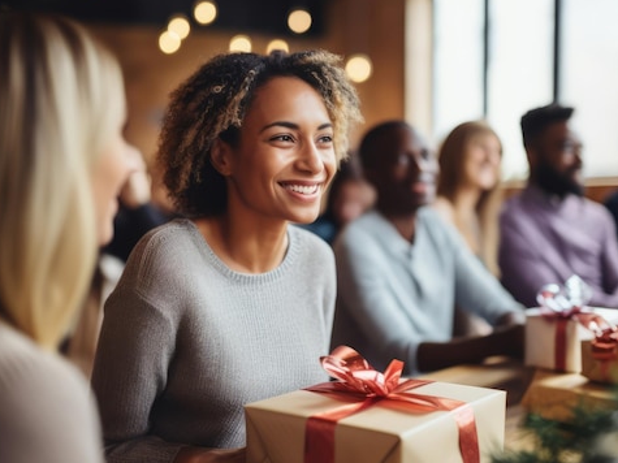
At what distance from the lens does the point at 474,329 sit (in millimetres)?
2681

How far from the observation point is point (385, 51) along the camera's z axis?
948 centimetres

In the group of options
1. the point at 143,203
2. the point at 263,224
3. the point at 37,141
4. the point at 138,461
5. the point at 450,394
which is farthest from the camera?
the point at 143,203

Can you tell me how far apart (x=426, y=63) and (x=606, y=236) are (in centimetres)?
661

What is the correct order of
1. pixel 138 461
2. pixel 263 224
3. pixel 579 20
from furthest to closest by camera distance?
pixel 579 20 > pixel 263 224 > pixel 138 461

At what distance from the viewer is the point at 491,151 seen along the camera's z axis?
3.33m

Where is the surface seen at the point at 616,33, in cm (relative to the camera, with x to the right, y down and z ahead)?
(271, -176, 625)

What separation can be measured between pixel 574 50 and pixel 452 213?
4.24 meters

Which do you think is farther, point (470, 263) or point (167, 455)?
point (470, 263)

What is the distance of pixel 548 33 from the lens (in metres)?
7.03

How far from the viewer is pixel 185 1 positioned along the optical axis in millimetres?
9405

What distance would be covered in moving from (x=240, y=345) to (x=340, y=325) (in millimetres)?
932

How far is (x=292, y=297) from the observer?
57.3 inches

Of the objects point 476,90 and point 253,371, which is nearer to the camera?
point 253,371

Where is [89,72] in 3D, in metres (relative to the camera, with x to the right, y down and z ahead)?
(-0.20, -0.15, 0.67)

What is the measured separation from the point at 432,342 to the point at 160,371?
855 mm

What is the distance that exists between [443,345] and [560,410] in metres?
0.53

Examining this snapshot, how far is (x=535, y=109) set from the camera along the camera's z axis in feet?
9.36

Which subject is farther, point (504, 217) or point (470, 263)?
point (504, 217)

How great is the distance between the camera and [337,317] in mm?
2241

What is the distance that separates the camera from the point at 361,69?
24.8ft

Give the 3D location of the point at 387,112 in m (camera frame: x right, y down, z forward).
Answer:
(1.02, -1.56, 9.40)

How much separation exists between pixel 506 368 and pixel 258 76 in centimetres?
95
